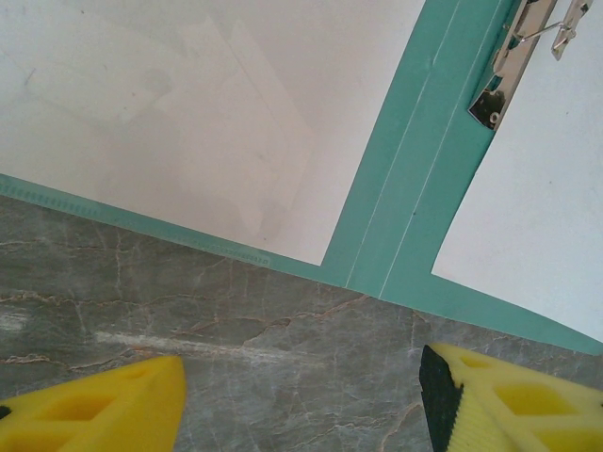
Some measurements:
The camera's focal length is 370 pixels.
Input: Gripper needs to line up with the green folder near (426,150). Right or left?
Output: right
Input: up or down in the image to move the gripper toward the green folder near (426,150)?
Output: up
